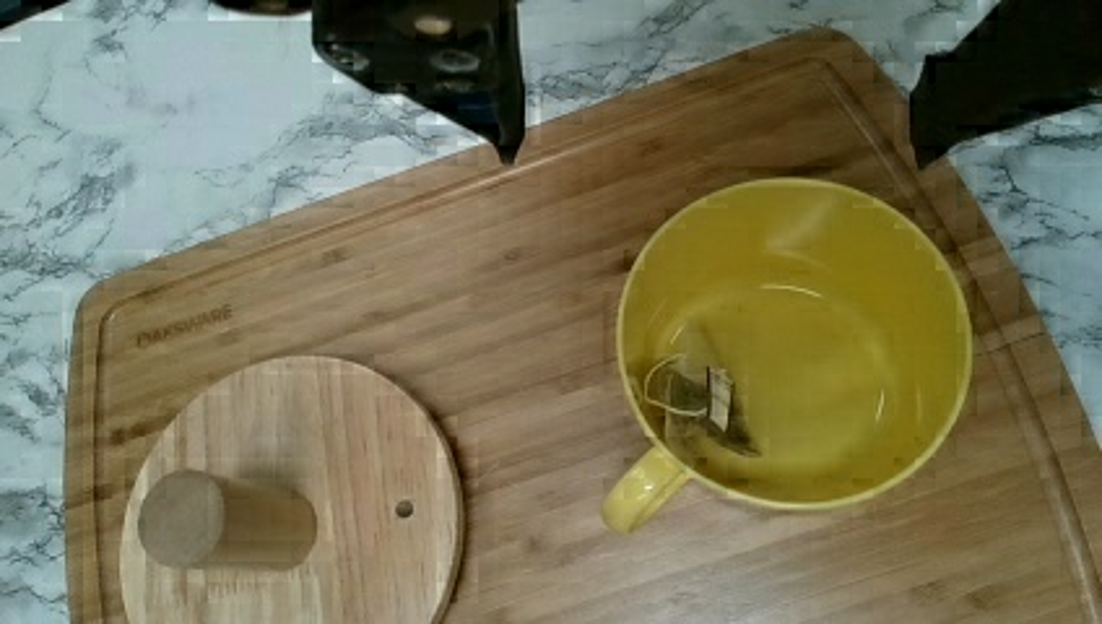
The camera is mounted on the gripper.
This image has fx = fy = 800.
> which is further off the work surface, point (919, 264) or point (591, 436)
point (919, 264)
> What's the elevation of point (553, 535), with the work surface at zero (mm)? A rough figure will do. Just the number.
17
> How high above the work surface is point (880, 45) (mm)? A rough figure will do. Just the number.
0
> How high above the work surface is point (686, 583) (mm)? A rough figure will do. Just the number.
17
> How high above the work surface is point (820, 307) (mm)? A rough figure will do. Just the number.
28
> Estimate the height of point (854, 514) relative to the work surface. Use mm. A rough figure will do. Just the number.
16
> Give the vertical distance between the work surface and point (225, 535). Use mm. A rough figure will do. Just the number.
103
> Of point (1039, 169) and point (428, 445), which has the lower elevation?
point (1039, 169)
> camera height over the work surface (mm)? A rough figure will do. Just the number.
347
